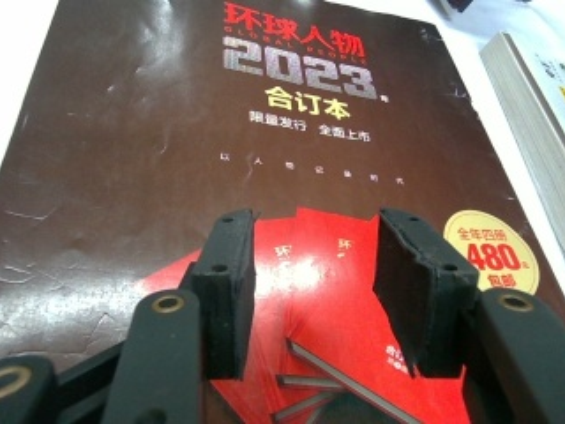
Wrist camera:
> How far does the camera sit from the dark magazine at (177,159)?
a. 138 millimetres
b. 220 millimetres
a. 138 millimetres
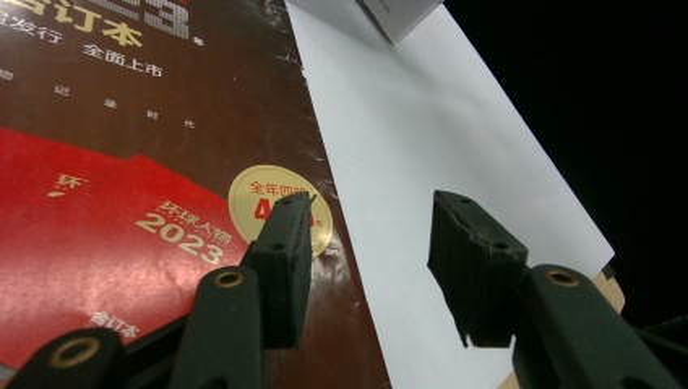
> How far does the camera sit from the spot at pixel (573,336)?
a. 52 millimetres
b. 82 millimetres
a. 52 millimetres
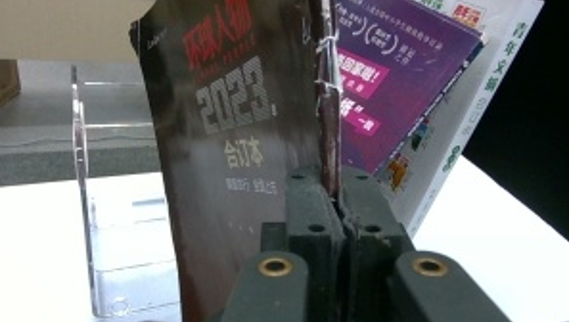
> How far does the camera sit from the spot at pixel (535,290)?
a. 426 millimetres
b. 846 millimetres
a. 426 millimetres
